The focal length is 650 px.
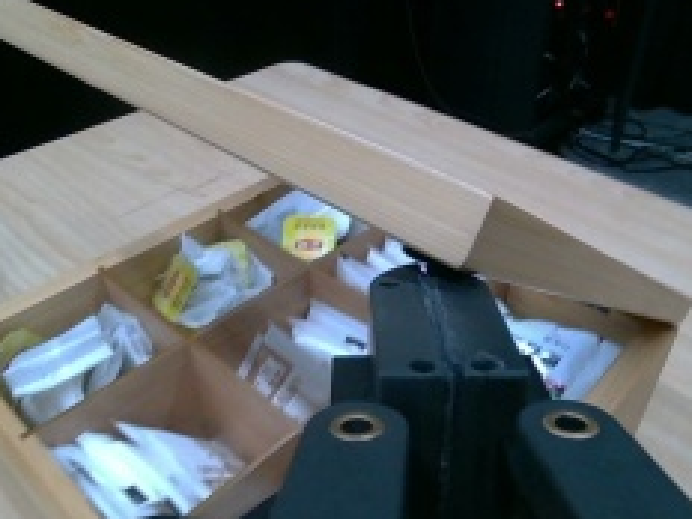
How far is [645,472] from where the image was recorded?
0.060 meters

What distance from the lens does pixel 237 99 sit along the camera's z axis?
0.431 feet

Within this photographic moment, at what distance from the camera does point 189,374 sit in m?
0.273

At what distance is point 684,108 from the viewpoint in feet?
7.540

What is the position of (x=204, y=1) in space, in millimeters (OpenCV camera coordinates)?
(-306, -561, 1430)

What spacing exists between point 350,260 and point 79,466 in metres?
0.146

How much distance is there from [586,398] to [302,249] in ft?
0.536

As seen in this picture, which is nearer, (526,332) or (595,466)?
(595,466)

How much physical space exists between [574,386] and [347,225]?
0.152 metres

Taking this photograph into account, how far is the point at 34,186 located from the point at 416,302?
1.639 ft

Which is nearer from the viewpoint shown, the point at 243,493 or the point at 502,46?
the point at 243,493

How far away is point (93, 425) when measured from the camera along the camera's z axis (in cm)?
24.9

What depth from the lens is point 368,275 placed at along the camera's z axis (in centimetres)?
30.7

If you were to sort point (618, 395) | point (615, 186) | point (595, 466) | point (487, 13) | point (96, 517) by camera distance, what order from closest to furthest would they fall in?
point (595, 466), point (96, 517), point (618, 395), point (615, 186), point (487, 13)

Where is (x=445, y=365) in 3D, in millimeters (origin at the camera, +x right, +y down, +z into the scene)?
(12, 13, 78)

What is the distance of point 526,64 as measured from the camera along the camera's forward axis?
1775 millimetres

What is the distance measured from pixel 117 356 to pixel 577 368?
19.4 centimetres

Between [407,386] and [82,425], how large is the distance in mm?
206

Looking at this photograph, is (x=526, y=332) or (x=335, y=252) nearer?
(x=526, y=332)

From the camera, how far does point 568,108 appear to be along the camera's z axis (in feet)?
6.782

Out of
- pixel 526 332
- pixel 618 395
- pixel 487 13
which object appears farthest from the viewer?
pixel 487 13

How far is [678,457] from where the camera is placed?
308 mm

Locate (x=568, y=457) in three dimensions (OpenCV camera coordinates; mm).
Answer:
(22, 20, 63)
